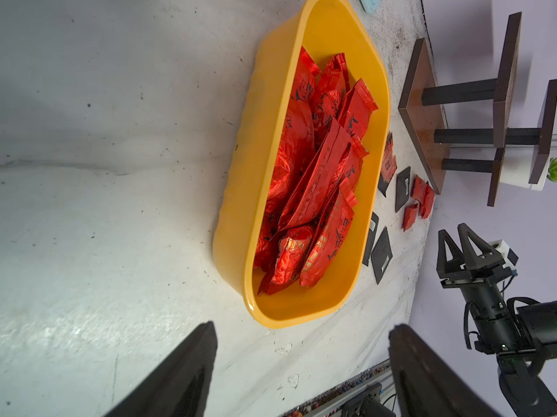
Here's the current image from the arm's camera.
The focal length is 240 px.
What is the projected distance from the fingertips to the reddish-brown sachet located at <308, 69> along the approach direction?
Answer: 7.5 in
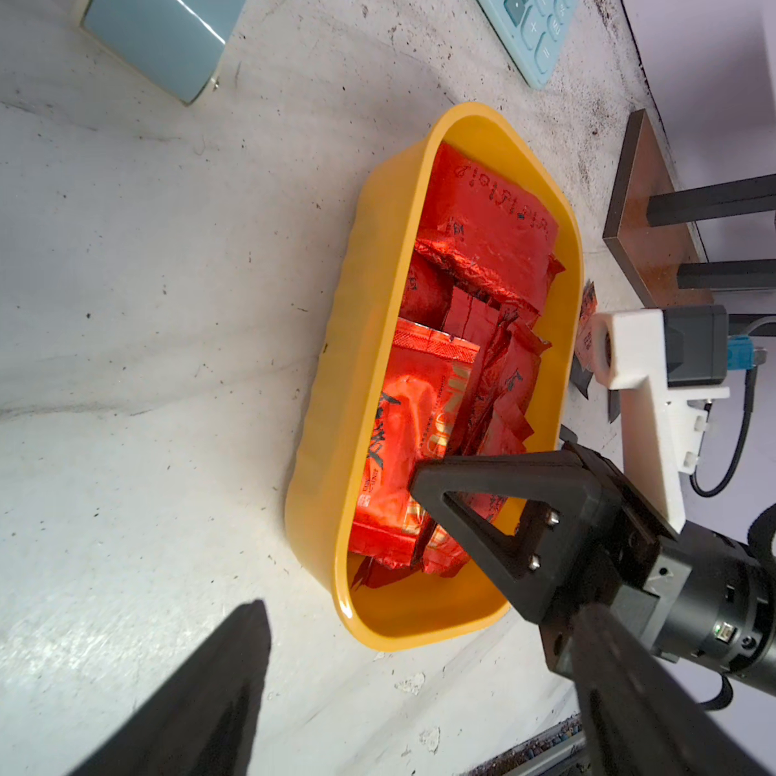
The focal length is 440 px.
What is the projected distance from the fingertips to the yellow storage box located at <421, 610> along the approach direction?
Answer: 3.6 in
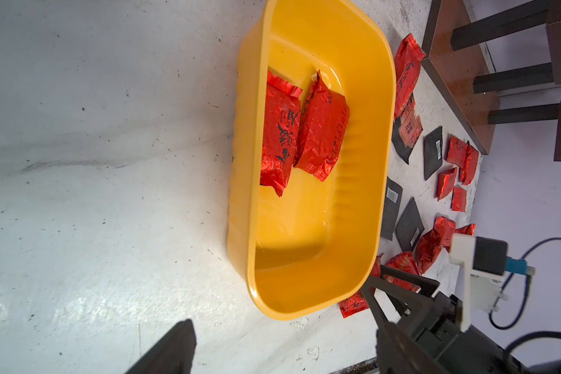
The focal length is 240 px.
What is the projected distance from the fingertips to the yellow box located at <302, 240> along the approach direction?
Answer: 6.5 in
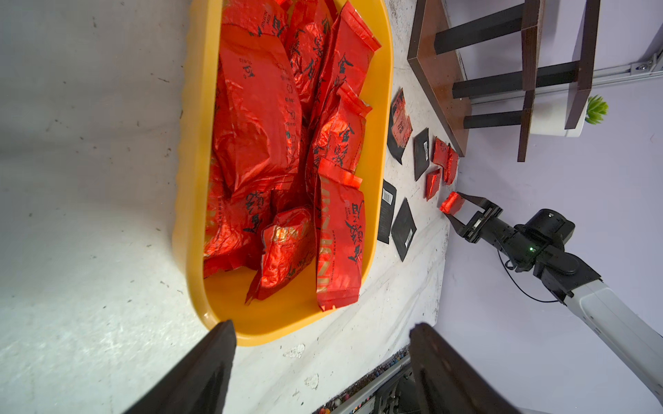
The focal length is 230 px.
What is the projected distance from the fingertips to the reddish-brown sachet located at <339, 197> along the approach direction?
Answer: 4.4 in
